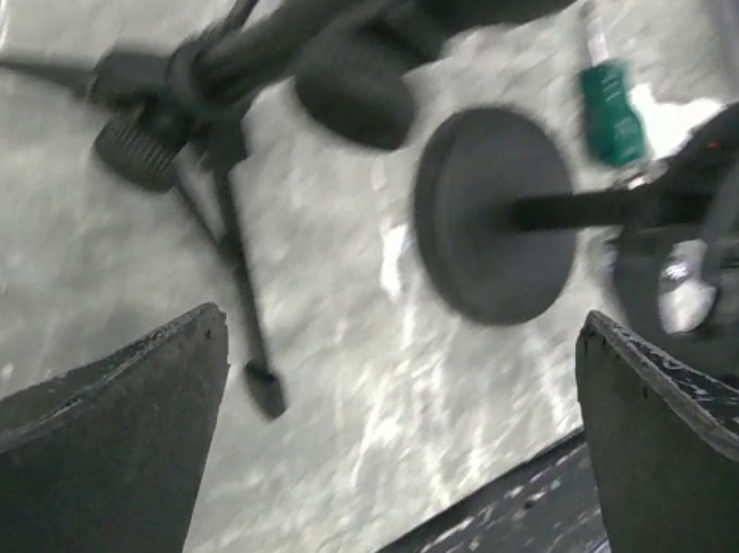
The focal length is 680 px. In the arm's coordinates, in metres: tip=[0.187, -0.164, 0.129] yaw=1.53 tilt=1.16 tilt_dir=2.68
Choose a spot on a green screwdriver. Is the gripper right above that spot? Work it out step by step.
Green screwdriver: pixel (613, 126)
Going straight down, the gripper lands at: (180, 313)
Offset right in the picture ≈ 0.225 m
Offset up in the picture ≈ 0.105 m
Picture right, in the arm's axes = (cos(yaw), sin(yaw)) = (cos(1.53), sin(1.53)) = (0.041, 0.999)
Picture up, in the arm's axes = (-sin(yaw), cos(yaw)) = (-0.999, 0.041)
Move = offset right * picture right + offset up * picture up = 0.225 * (0.041, 0.999) + 0.105 * (-0.999, 0.041) = (-0.096, 0.229) m
Goal = tip + move = (0.187, -0.164) + (-0.096, 0.229) = (0.091, 0.065) m
Length of the move = sqrt((-0.096)^2 + 0.229^2) = 0.248 m
Lined up (within 0.02 m)? 0.248 >= 0.02, so no
